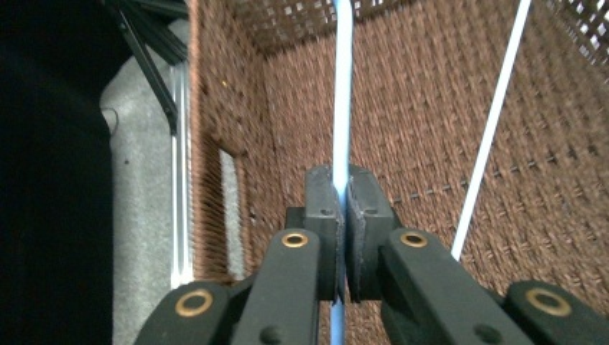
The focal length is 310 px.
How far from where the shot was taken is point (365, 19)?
29.5 centimetres

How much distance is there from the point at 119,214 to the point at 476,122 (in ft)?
3.904

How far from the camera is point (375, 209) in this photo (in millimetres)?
80

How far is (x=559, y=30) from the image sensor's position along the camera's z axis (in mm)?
237

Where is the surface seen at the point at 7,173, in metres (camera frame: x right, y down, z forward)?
(-0.788, 0.002, 0.822)

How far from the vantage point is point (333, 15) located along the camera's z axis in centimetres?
28.9

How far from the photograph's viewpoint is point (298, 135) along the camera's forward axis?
0.280 m

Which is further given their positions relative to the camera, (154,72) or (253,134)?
(154,72)

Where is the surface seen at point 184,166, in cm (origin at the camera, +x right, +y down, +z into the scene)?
(-41.9, -2.3, 108.5)

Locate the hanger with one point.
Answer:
(494, 121)

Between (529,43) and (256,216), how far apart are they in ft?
0.809

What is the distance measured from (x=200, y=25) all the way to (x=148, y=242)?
1000 millimetres

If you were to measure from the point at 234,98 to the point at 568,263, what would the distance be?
0.797 ft

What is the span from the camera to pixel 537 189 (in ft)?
0.689

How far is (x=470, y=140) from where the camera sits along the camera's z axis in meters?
0.233

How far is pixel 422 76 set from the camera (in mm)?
261

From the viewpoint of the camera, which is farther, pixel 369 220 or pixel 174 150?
pixel 174 150
